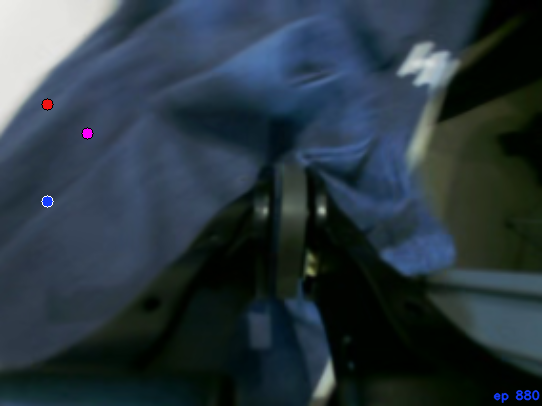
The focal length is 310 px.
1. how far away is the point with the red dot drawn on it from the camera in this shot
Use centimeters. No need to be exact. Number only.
16
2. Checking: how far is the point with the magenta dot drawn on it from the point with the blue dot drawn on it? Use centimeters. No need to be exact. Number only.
4
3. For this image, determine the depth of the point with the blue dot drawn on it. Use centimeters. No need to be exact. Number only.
14
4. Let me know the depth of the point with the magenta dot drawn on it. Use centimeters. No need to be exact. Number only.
15
